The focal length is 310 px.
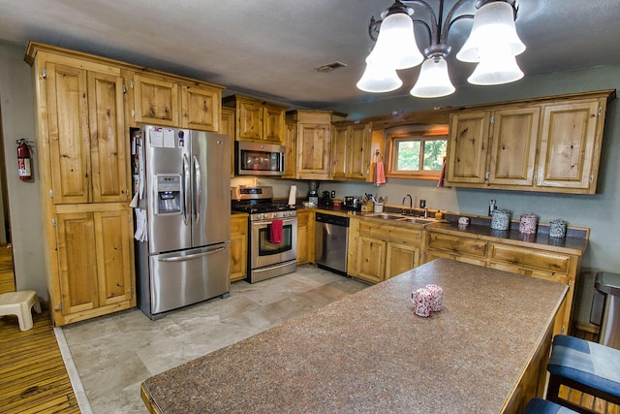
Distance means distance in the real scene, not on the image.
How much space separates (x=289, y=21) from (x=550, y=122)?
249 cm

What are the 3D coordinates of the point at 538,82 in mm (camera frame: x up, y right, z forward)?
(1265, 2327, 3170)

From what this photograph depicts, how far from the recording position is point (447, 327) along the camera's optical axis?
49.8 inches

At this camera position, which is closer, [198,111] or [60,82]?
[60,82]

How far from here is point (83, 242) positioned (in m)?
2.82

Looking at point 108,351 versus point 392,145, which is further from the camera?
point 392,145

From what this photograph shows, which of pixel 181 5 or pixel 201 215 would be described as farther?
pixel 201 215

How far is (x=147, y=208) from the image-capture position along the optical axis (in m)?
2.91

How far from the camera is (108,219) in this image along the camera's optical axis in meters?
2.93

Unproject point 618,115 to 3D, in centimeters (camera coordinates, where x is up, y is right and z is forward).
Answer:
(82, 278, 280)

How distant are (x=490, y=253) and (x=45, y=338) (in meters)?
4.09

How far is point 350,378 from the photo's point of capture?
36.9 inches

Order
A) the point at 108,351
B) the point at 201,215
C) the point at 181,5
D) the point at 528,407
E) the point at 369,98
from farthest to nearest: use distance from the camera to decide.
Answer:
the point at 369,98, the point at 201,215, the point at 108,351, the point at 181,5, the point at 528,407

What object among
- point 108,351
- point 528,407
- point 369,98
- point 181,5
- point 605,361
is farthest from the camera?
point 369,98

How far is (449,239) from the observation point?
10.8 ft

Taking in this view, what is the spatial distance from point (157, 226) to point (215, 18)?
187cm

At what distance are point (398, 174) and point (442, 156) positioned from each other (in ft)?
2.06

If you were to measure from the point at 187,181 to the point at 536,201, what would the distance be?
3576 mm

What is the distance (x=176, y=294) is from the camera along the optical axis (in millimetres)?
3154

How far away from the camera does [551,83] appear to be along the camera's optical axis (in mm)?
3102

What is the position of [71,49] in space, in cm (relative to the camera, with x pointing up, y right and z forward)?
(133, -203, 264)

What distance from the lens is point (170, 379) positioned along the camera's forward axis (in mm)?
923

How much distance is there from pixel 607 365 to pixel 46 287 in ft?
14.8
